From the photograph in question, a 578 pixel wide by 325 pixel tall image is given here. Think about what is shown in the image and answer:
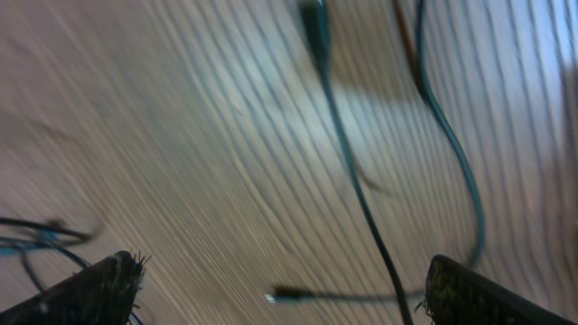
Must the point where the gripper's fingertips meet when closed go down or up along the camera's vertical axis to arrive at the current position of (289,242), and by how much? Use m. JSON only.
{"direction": "down", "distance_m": 0.033}

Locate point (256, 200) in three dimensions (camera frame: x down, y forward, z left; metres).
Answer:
(0.031, 0.230, 0.024)

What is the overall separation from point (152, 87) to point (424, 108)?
0.177m

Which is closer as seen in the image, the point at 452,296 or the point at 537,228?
the point at 452,296

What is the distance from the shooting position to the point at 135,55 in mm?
192

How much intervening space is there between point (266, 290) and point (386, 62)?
0.225 metres

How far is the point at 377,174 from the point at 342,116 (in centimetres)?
4.8

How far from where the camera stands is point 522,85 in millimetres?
157

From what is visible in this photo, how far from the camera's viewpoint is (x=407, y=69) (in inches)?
6.47

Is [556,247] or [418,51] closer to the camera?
[418,51]

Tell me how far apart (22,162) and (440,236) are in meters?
0.358

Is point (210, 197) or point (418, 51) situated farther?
point (210, 197)

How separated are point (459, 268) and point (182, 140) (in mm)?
189

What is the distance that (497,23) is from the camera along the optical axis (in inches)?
5.76

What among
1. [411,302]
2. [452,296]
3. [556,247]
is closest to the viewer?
[452,296]

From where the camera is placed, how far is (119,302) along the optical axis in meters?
0.084

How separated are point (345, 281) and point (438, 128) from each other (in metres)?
0.151

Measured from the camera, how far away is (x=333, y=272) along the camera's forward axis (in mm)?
251

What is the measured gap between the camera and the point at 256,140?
20.4 cm

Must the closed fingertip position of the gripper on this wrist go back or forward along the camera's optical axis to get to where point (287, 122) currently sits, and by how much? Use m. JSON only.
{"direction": "forward", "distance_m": 0.099}

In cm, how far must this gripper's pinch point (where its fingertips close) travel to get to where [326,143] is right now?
11.4

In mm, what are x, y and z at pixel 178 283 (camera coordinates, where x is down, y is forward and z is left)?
(126, 301, 111)

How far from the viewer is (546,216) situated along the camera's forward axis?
0.617ft

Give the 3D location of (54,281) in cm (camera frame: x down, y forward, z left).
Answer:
(14.4, 34.8, 27.8)

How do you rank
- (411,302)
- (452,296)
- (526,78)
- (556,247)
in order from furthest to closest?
(411,302)
(556,247)
(526,78)
(452,296)

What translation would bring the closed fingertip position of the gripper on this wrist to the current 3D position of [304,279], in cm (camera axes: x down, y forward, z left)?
(7.1, 16.7, -1.7)

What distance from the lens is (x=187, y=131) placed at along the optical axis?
8.34 inches
